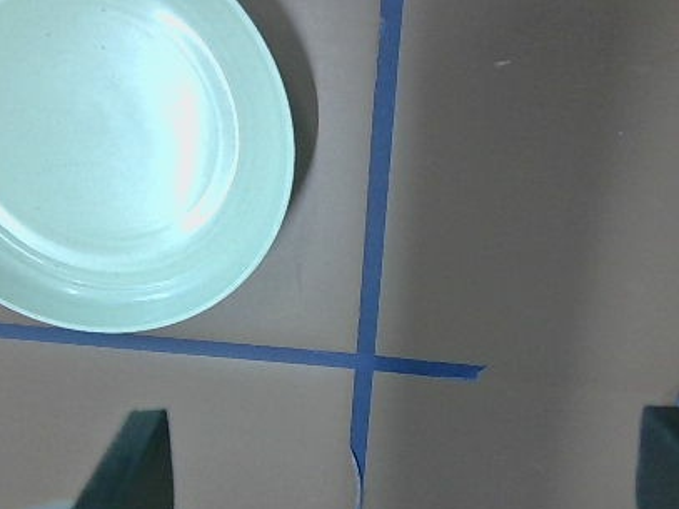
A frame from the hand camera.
<question>Is the camera more than 18 inches away from pixel (x=284, y=10)?
1. Yes
2. No</question>
<answer>2.</answer>
<question>Which is at a greater distance from the camera, pixel (x=174, y=439) or the plate at (x=80, y=117)?
1. the plate at (x=80, y=117)
2. pixel (x=174, y=439)</question>
<answer>2.</answer>
<question>How far off is pixel (x=286, y=55) from whoever took this picture?
1. 51.0 inches
2. 13.8 inches
3. 26.5 inches</question>
<answer>2.</answer>
